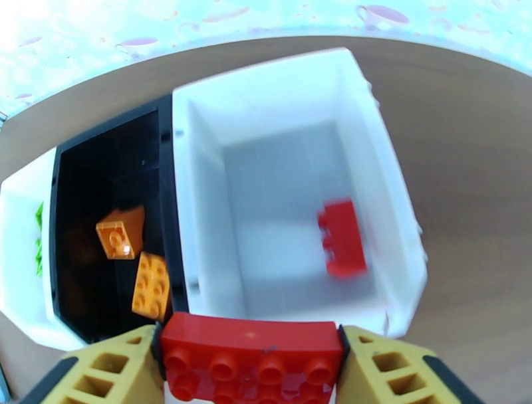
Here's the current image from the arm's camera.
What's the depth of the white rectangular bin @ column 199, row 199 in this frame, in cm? About 15.3 cm.
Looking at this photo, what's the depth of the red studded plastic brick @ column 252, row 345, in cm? Approximately 7.7 cm.
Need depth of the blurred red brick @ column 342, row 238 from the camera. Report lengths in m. Its depth is about 0.167 m.
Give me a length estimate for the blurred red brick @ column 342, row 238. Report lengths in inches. I'd guess 1.9 in.
